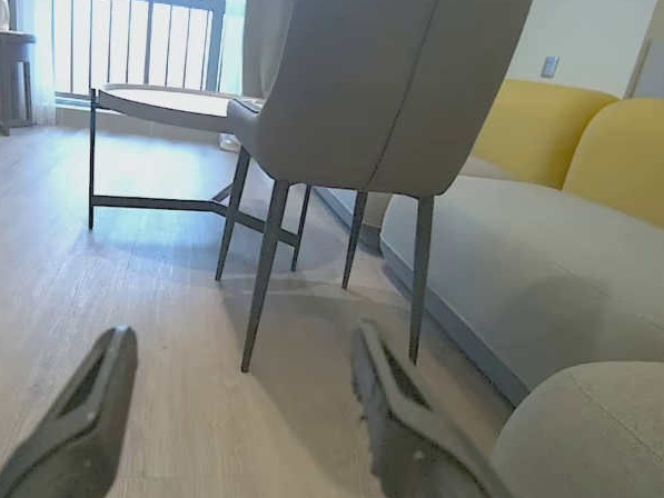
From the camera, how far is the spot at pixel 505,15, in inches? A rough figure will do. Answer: Roughly 39 in.
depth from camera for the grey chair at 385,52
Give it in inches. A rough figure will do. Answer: About 38 in.
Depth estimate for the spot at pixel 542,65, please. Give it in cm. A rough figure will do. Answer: About 296 cm from the camera.
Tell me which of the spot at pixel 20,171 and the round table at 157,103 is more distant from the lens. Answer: The spot at pixel 20,171.
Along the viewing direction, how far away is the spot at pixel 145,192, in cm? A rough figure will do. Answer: Maybe 218 cm.
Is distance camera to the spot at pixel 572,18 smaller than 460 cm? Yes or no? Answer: Yes.
